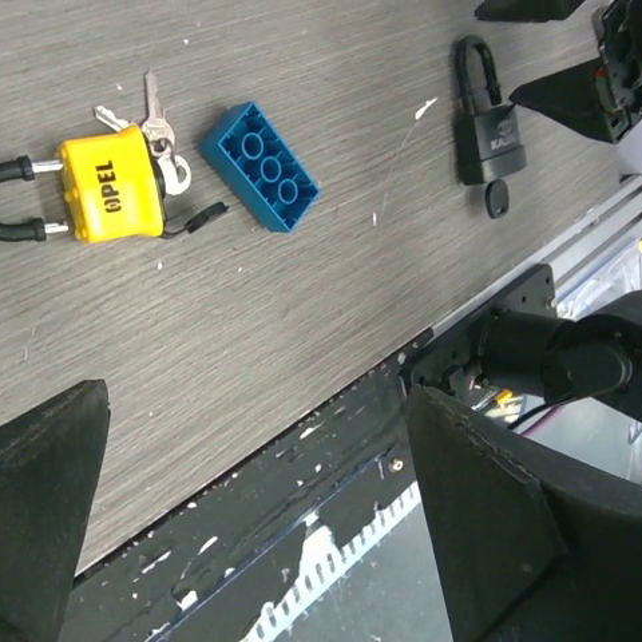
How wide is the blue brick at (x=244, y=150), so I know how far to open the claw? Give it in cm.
Roughly 3.8 cm.
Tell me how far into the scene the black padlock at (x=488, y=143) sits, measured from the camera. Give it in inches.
The camera is 16.3 in from the black padlock at (x=488, y=143).
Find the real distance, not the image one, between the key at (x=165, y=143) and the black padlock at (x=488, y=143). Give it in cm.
Looks like 25.3 cm.
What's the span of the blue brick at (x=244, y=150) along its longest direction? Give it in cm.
I'd say 6.7 cm.
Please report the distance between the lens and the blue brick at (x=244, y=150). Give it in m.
That's 0.291 m.
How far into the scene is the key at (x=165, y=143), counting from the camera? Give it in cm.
27.7 cm, roughly.
